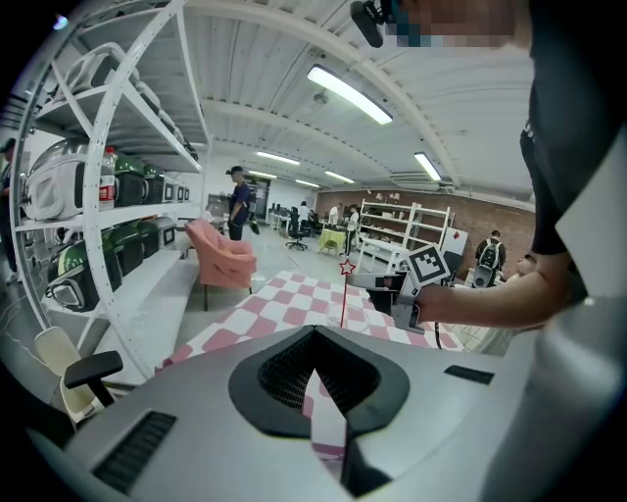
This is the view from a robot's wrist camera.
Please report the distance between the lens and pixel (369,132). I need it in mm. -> 2330 mm
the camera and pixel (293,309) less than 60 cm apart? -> Yes
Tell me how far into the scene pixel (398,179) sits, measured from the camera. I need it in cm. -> 383.2 cm
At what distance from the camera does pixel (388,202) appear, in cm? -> 423.9 cm
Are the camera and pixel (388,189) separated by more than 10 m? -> No
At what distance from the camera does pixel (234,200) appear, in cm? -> 219.2 cm
